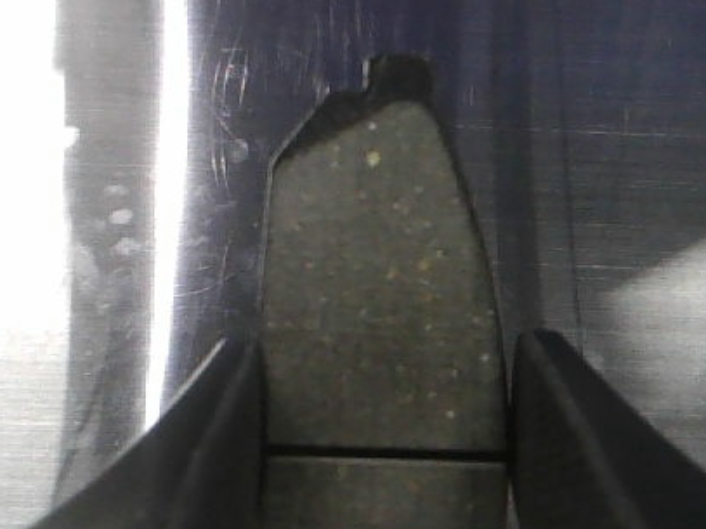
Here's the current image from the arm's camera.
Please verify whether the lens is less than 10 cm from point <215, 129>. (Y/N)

N

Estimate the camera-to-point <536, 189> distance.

~26 cm

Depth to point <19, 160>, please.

~26 cm

